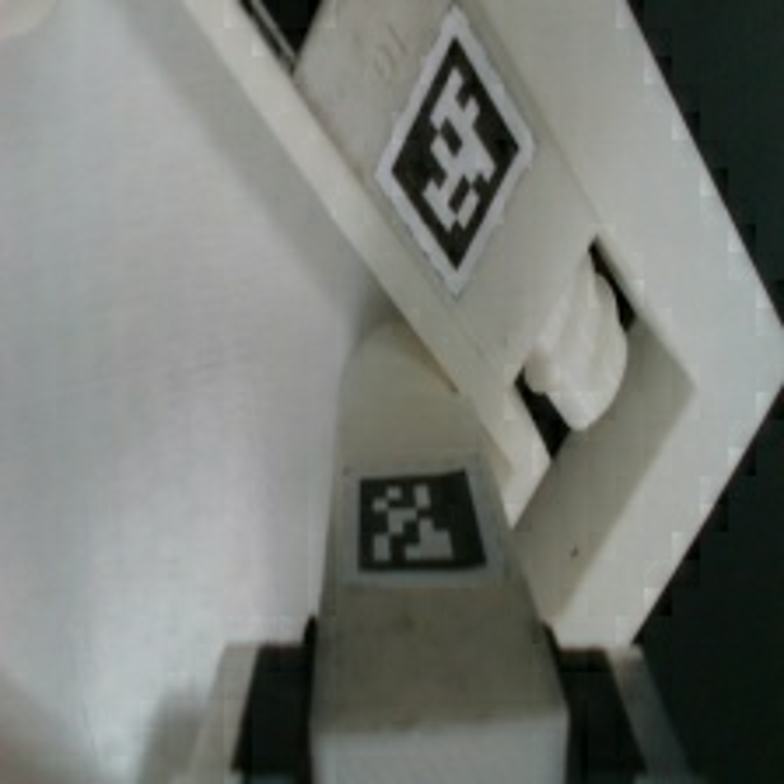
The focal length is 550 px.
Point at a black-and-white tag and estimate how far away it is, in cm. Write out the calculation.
Location: (453, 162)
Edges: (397, 123), (517, 179)
Size in the image = √((517 − 397)² + (179 − 123)²) = 132 px
Actual size ≈ 2.7 cm
Depth = focal length × actual size / size in the image = 550 × 2.7 / 132 = 11.2 cm
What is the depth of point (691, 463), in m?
0.141
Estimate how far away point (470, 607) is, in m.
0.071
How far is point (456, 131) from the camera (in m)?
0.116
